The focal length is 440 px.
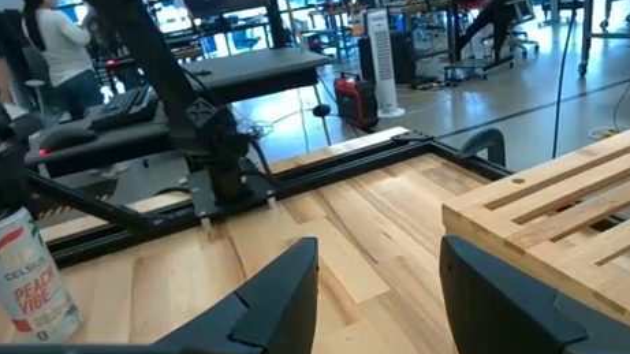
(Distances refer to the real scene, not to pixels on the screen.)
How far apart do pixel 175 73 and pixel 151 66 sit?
3.3cm

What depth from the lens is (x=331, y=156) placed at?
83.3cm

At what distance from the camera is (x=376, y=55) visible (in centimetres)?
380.0

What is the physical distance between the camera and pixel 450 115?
3504mm

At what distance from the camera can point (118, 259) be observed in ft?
2.133

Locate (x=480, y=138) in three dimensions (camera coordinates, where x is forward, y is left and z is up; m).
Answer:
(0.717, -0.275, 0.064)

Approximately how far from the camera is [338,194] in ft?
2.359

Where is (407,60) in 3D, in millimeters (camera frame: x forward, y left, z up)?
(4452, -951, 1185)

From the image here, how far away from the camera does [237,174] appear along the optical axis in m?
0.711

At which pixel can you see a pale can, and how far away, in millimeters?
(21,271), 459 millimeters

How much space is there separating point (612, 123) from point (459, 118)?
1042mm

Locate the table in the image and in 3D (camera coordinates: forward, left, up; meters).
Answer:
(353, 276), at (0.507, -0.045, -0.115)

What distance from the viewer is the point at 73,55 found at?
3.097 metres

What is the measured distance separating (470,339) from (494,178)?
621mm

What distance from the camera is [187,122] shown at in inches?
25.16

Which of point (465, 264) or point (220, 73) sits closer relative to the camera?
point (465, 264)

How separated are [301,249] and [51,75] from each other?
3510mm

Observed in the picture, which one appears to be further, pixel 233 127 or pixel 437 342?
pixel 233 127

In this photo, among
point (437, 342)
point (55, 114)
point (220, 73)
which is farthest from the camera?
point (55, 114)
